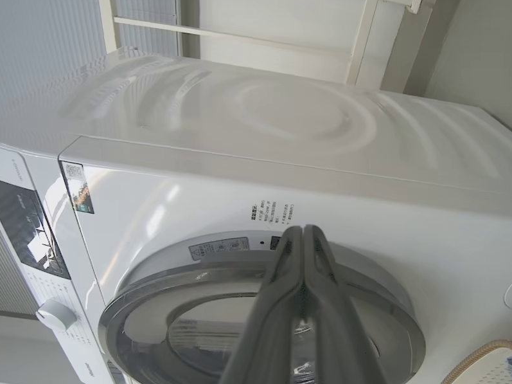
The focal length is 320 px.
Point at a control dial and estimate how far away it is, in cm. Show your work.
Pixel: (55, 315)
Edge pixels: (44, 302), (69, 328)
Span in pixels = √((69 - 44)² + (328 - 302)²) = 36 px
Actual span ≈ 5.3 cm
Depth = focal length × actual span / span in pixels = 320 × 5.3 / 36 = 47.1 cm
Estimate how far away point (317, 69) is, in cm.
110.7
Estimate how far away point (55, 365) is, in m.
1.80
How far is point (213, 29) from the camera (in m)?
1.05
